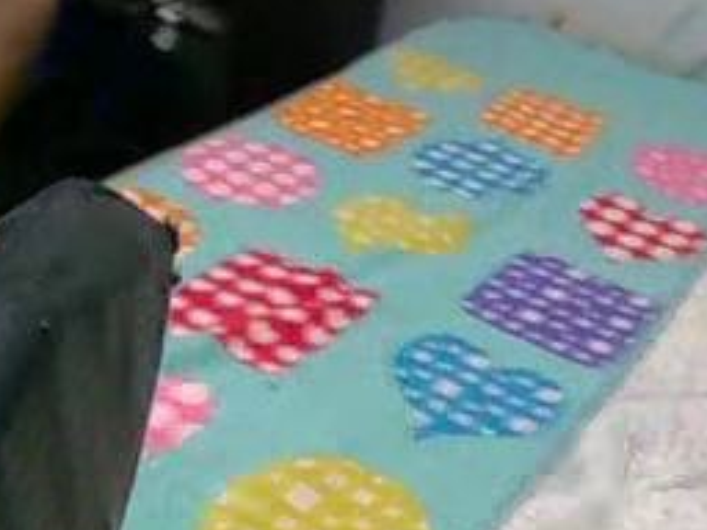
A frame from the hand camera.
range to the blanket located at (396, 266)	873 millimetres
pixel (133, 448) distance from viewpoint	97 millimetres
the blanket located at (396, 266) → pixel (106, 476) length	785 millimetres
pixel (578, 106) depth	1188 millimetres
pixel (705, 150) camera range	1144 millimetres
